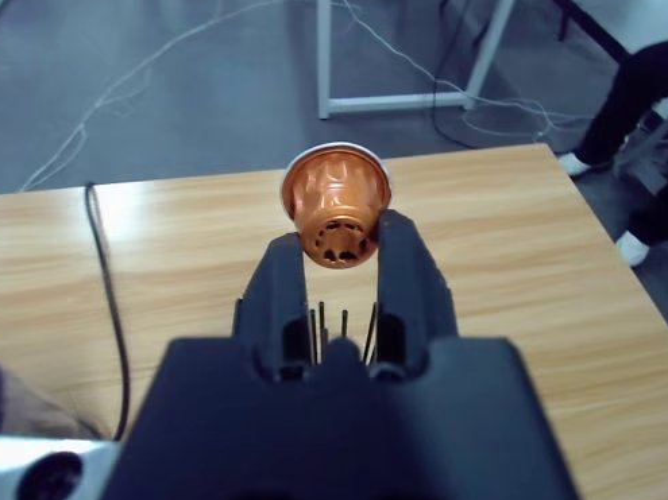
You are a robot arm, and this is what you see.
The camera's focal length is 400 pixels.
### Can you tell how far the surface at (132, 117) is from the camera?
178 centimeters

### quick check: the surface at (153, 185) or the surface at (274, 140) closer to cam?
The surface at (153, 185)

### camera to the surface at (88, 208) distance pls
53 centimeters

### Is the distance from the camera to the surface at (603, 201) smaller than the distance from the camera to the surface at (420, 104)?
Yes

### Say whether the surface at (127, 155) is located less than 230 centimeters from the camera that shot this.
Yes

